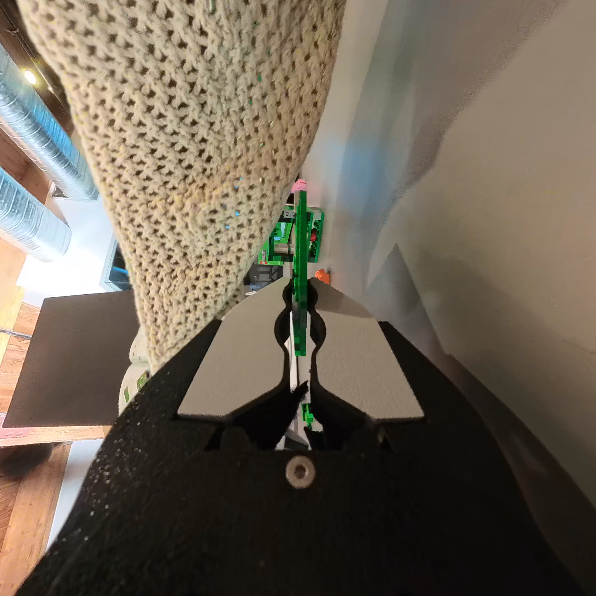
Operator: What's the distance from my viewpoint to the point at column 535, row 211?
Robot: about 7.2 centimetres
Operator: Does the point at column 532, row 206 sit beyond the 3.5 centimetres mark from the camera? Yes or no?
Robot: yes
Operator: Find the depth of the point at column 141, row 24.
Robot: about 6.3 centimetres
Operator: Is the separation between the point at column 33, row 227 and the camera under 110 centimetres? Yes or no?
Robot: no
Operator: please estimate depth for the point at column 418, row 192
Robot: about 12.4 centimetres
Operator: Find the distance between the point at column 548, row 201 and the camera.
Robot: about 6.8 centimetres
